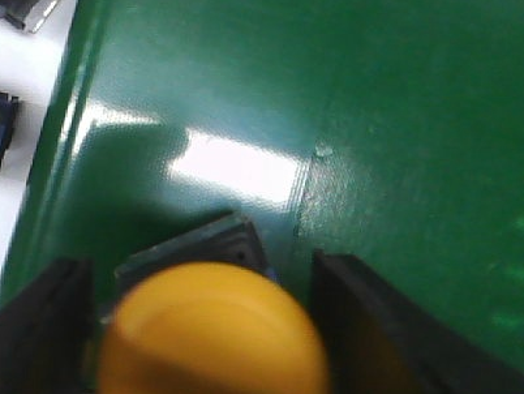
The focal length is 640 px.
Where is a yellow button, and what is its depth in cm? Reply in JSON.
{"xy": [213, 362], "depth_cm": 9.8}
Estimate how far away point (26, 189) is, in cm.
18.0
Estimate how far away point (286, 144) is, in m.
0.180
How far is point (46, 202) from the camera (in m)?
0.175
